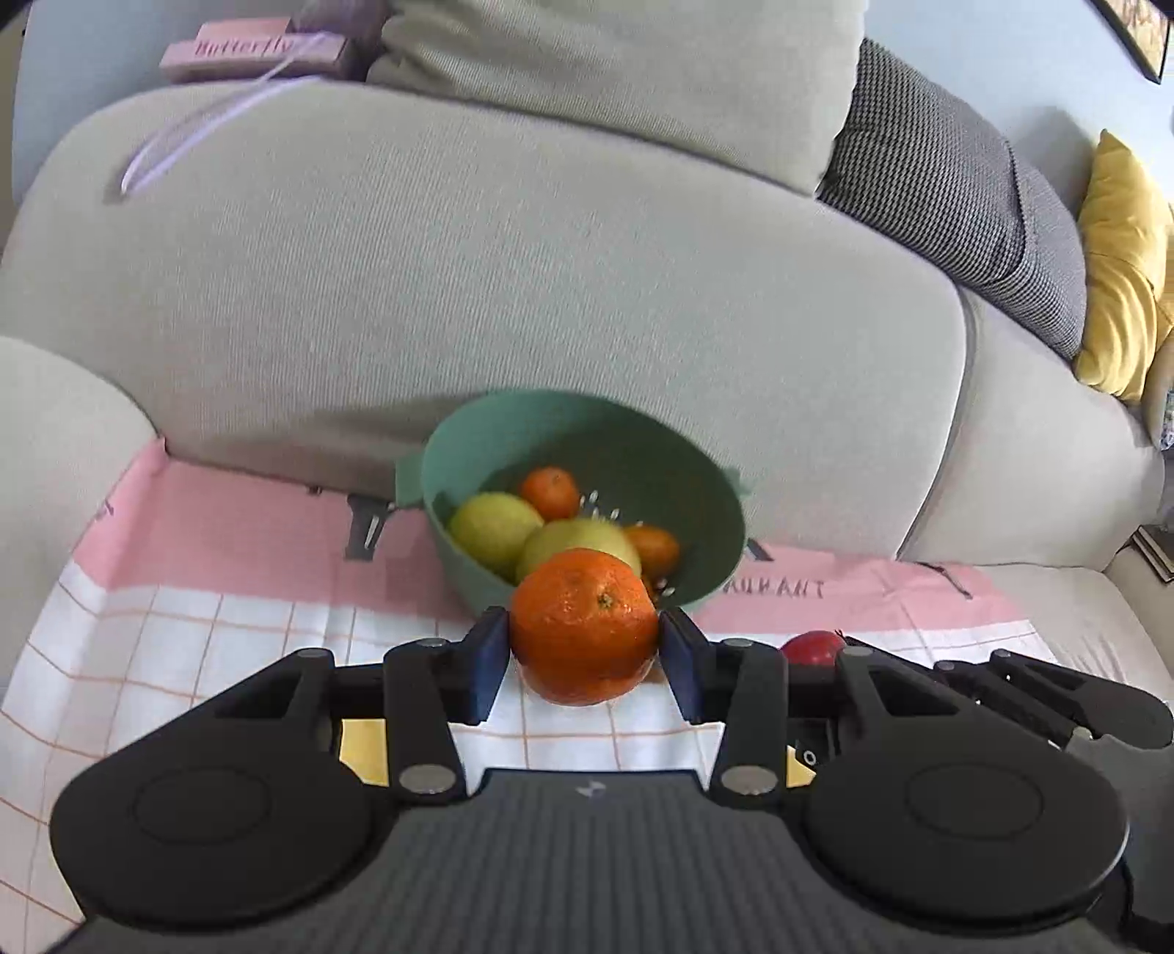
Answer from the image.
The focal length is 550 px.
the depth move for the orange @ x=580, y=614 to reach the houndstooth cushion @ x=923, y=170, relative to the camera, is farther
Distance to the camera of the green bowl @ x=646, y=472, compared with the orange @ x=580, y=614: farther.
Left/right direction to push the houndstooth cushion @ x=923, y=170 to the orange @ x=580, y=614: left.
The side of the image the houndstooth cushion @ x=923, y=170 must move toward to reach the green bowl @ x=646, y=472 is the left.
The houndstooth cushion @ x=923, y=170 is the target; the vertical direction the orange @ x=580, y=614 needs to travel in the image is up.
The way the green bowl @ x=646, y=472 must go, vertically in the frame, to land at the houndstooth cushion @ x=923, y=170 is up.
